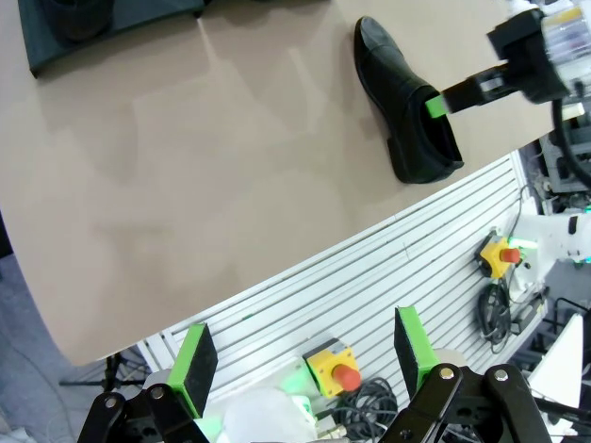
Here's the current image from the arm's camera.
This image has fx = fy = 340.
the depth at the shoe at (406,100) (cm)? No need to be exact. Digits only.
42
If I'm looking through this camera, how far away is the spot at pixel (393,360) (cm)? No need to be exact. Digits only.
67
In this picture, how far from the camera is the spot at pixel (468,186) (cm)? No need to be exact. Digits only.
76
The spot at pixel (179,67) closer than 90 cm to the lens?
yes
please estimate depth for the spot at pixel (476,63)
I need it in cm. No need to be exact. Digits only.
60
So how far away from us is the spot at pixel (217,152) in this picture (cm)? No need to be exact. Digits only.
41
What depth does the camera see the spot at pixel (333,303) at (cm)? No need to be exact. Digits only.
62
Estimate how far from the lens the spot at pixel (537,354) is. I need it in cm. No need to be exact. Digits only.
171
